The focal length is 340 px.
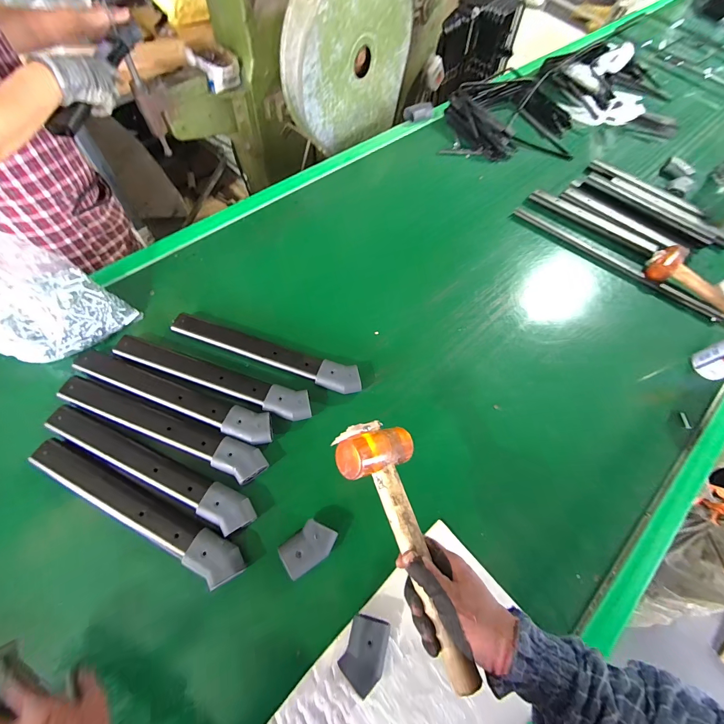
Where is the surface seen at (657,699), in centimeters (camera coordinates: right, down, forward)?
(25.6, 29.2, 29.7)

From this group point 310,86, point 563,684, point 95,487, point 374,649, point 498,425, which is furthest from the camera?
point 310,86

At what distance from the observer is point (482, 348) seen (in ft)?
2.32

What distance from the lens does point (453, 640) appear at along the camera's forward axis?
1.117 ft

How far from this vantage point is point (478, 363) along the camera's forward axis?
690mm

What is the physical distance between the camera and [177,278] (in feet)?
2.41

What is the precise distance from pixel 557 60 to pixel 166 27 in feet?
4.28

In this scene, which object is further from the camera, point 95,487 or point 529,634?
point 95,487

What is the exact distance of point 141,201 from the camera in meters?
1.64

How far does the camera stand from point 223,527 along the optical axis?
50.4cm

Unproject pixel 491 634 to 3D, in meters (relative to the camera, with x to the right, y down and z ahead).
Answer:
(0.122, 0.256, 0.322)

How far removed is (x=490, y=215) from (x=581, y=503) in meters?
0.71

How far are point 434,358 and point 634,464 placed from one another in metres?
0.42

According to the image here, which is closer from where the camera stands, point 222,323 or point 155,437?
point 155,437

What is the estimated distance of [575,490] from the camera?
612 millimetres

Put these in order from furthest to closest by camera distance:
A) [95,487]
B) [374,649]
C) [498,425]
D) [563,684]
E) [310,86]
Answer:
[310,86]
[498,425]
[95,487]
[374,649]
[563,684]

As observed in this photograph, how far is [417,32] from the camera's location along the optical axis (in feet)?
3.79

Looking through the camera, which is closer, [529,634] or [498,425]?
[529,634]

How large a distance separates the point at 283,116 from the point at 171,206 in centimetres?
104.9

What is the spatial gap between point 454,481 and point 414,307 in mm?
364

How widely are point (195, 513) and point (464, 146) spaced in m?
1.12

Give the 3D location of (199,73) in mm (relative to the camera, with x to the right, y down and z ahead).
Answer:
(-410, -728, 865)

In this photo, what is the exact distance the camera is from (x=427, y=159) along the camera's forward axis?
0.96 m
